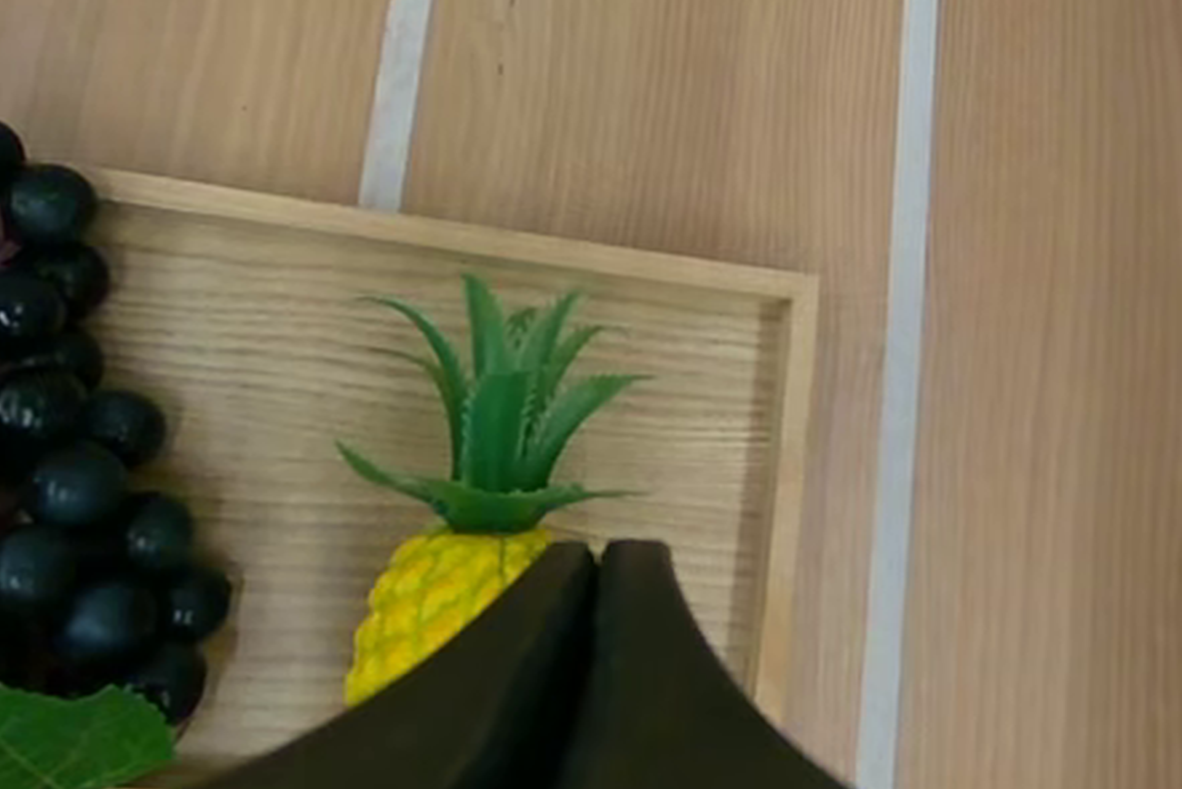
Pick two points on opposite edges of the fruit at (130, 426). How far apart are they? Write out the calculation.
Physical size ≈ 2.1 cm
Edges: (91, 398), (160, 448)
Apparent size = √((160 − 91)² + (448 − 398)²) = 85 px
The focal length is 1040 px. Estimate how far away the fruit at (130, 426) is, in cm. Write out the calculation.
Depth = focal length × physical size / apparent size = 1040 × 2.1 / 85 = 25.7 cm
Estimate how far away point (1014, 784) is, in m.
0.318
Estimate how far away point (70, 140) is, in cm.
29.6
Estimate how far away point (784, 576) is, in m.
0.291
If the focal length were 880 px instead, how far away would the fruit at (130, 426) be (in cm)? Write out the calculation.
Depth = focal length × physical size / apparent size = 880 × 2.1 / 85 = 21.7 cm
